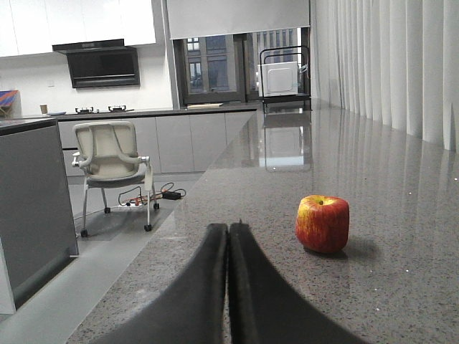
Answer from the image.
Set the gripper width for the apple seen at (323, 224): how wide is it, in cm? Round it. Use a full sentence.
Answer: The breadth of the apple seen at (323, 224) is about 6 cm.
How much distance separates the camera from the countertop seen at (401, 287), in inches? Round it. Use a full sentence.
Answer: From where the picture was taken, the countertop seen at (401, 287) is about 14 in away.
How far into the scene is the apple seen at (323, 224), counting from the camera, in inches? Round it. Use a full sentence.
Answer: Seen from the camera, the apple seen at (323, 224) lies at a depth of 16 in.
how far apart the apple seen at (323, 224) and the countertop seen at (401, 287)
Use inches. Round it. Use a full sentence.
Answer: From the apple seen at (323, 224) to the countertop seen at (401, 287) it is 4 in.
